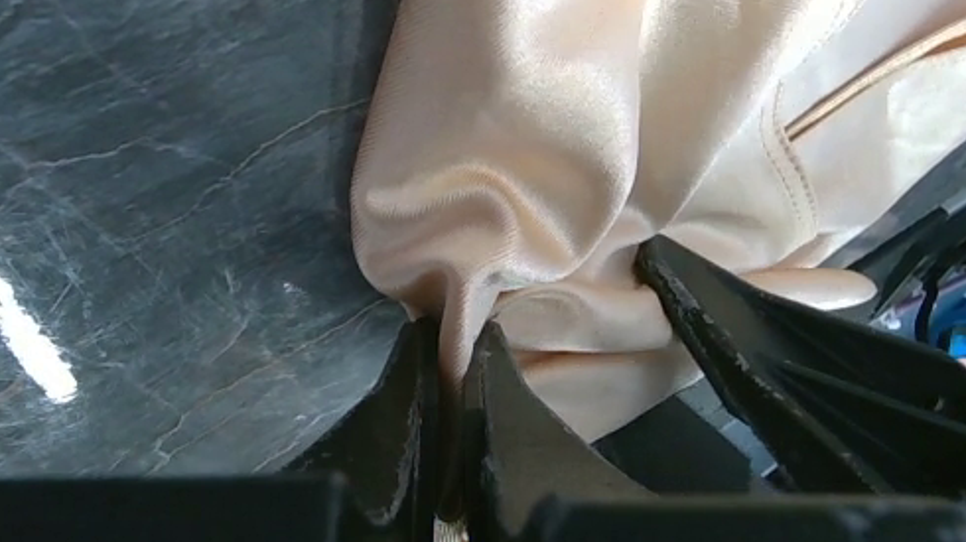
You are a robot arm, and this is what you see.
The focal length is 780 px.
If the hand keeps moving straight where it points, how far until the fingertips are level with the cloth at pixel (714, 0), in m?

Approx. 0.036 metres

The gripper needs to line up with the cloth at pixel (714, 0); what side-to-side move does that take, in m?

Right by 0.045 metres

